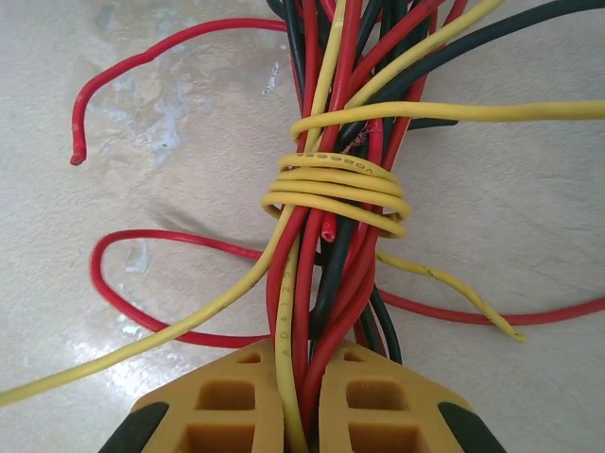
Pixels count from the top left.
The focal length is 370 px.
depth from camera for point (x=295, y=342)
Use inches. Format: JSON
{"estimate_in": 2.9}
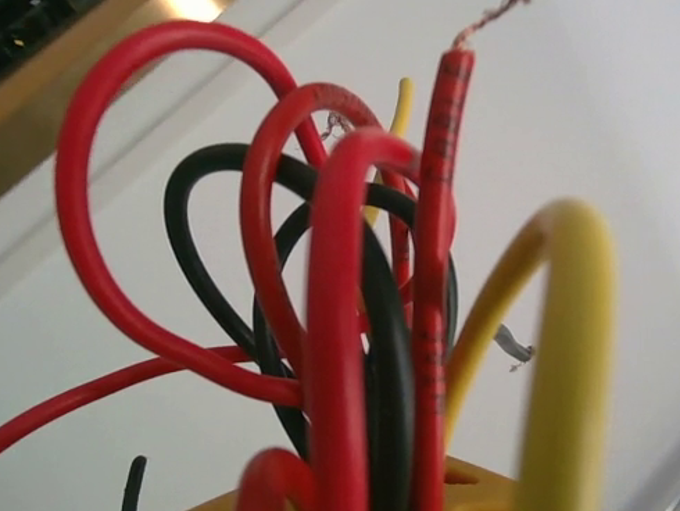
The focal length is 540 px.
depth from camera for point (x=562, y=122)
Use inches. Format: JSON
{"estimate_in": 27.6}
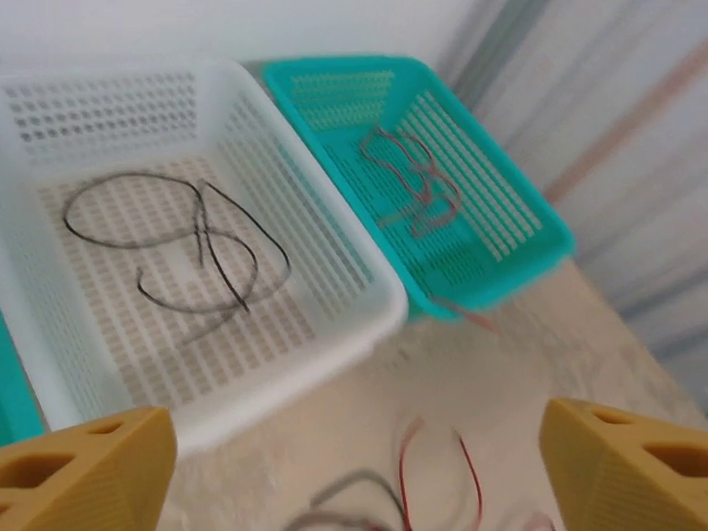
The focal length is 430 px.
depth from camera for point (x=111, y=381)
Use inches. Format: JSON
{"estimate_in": 13.4}
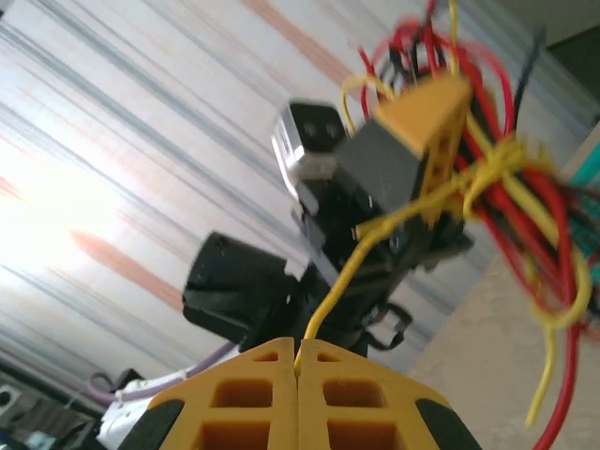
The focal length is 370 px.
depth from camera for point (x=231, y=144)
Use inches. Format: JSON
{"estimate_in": 26.6}
